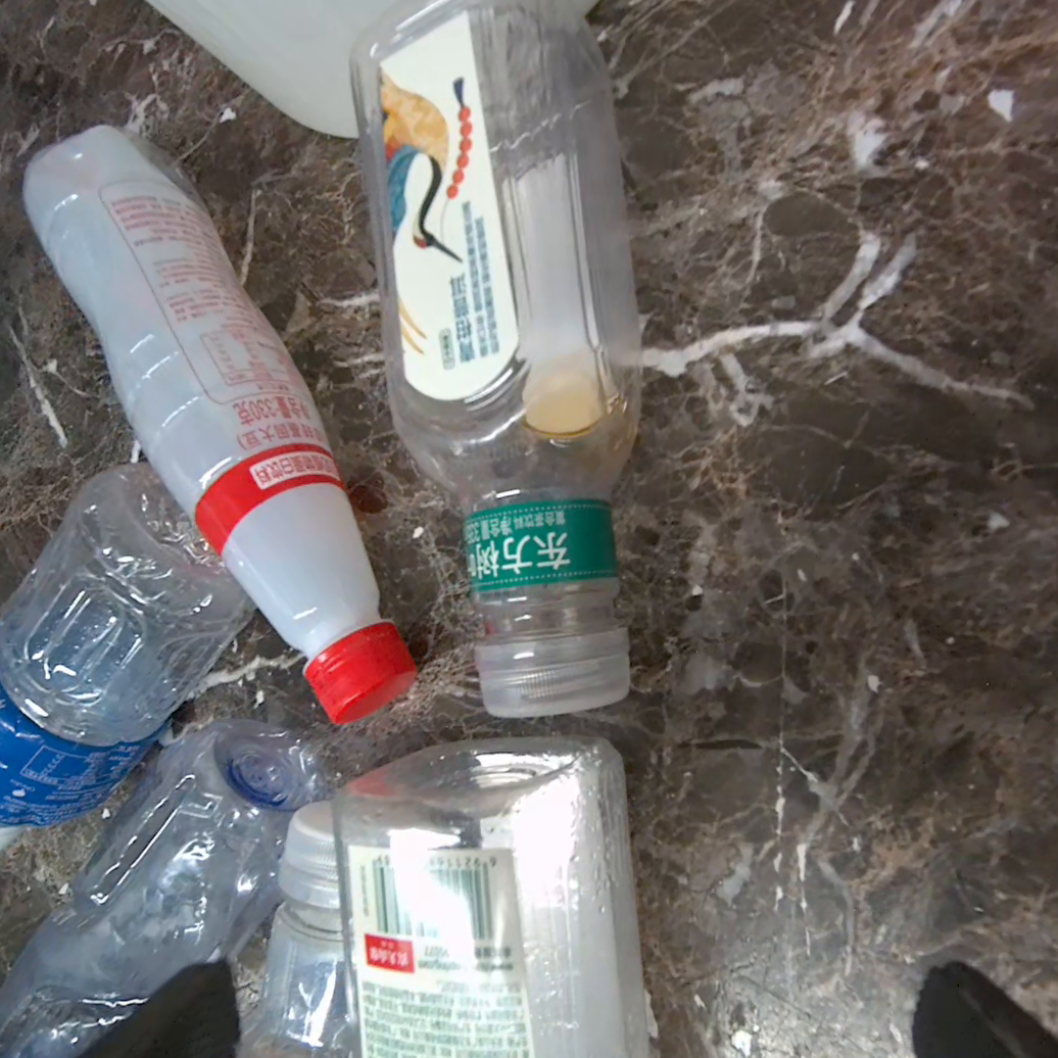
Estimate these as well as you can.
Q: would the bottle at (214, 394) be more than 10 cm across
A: No.
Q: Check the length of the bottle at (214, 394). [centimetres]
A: 20.5 cm.
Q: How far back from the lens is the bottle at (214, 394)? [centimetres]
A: 20.8 cm.
